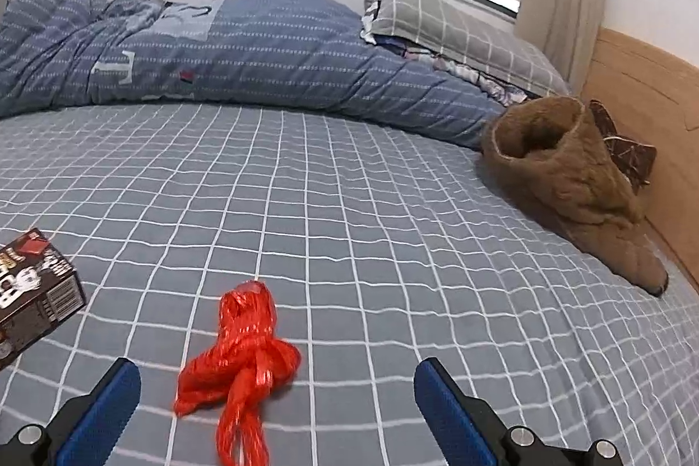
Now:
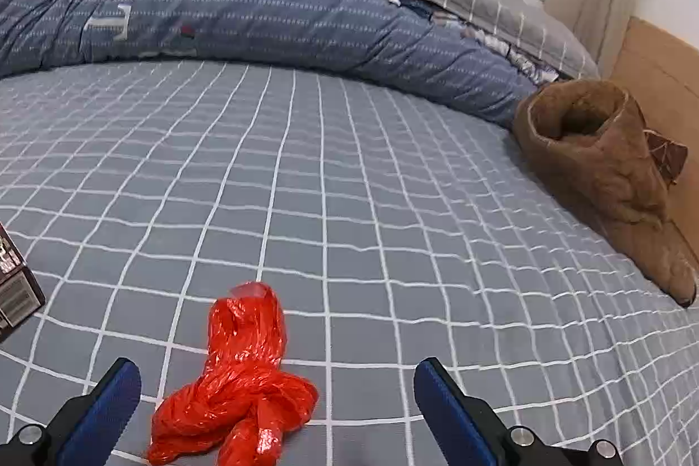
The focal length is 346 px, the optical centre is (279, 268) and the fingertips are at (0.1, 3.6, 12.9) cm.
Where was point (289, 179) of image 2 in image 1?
[278, 207]
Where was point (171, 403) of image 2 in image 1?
[193, 363]
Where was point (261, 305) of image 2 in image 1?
[257, 297]
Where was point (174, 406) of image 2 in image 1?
[195, 365]
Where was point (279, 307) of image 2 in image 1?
[271, 299]
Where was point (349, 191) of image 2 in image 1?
[328, 215]
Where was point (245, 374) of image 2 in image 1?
[247, 338]
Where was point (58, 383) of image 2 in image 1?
[99, 363]
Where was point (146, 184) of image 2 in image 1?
[161, 213]
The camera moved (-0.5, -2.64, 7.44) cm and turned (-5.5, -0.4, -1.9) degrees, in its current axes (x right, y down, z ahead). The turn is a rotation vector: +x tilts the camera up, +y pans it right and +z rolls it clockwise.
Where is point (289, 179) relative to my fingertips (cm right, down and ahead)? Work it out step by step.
In image 1: (278, 207)
Lens distortion: small
Corrected for the turn = (278, 207) rotated by (5.5, 0.4, 1.9) degrees = (283, 172)
Disparity in y = 172 - 179 = -7 px, too small to triangulate
Estimated depth ≈ 35.4 cm
Right of the camera ≈ 1.0 cm
Down from the camera ≈ -9.3 cm
From the fingertips = (right, down, depth) - fingertips = (1.0, -9.3, 35.4) - (0.1, 3.6, 12.9) = (0.9, -12.9, 22.5) cm
Between the fingers? no
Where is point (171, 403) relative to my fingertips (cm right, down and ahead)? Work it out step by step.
In image 1: (193, 363)
Lens distortion: too large to triangulate
Estimated depth ≈ 15.7 cm
Right of the camera ≈ -5.4 cm
Down from the camera ≈ 6.7 cm
From the fingertips = (right, down, depth) - fingertips = (-5.4, 6.7, 15.7) - (0.1, 3.6, 12.9) = (-5.5, 3.1, 2.8) cm
Between the fingers? no
